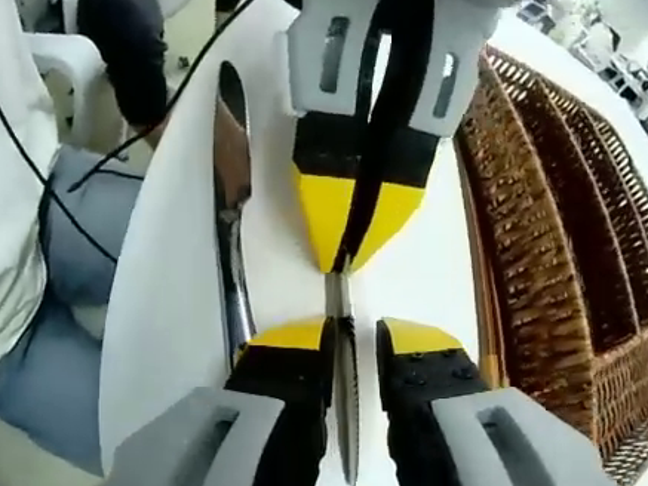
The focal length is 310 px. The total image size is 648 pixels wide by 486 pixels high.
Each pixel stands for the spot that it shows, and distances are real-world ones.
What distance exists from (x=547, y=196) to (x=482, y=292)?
0.06 meters

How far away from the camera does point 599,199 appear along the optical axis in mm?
160

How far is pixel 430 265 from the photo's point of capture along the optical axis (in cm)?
15.7

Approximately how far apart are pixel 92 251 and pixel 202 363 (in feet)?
0.91

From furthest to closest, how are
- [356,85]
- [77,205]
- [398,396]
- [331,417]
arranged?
[77,205], [331,417], [356,85], [398,396]

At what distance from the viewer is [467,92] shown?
10.6 cm

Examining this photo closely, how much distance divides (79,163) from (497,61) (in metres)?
0.49

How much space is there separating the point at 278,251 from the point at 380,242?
0.146ft

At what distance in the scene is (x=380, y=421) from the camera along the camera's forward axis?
0.12 meters

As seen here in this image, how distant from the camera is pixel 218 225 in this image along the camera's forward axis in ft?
0.44

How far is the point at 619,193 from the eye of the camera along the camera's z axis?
0.20 metres

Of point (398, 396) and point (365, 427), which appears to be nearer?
point (398, 396)

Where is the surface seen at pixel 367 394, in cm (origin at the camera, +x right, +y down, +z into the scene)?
(1.7, 6.6, 12.3)

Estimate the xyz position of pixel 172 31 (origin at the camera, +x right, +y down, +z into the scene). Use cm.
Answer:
(-42.7, -54.0, 63.7)

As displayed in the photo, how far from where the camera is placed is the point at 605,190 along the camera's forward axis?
0.692 ft

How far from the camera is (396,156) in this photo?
0.11m

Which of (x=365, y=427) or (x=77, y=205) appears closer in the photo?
(x=365, y=427)

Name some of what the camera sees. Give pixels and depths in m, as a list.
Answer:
- knife [344, 409]: 0.116 m
